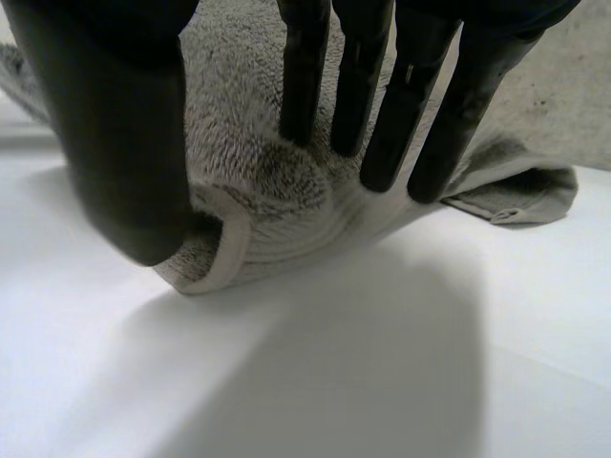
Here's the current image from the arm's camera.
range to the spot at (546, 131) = 55.2 centimeters
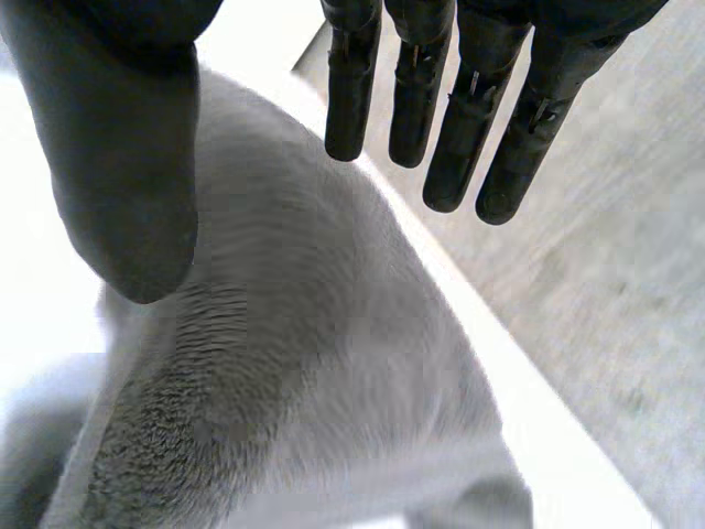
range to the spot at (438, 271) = 60.0 centimeters
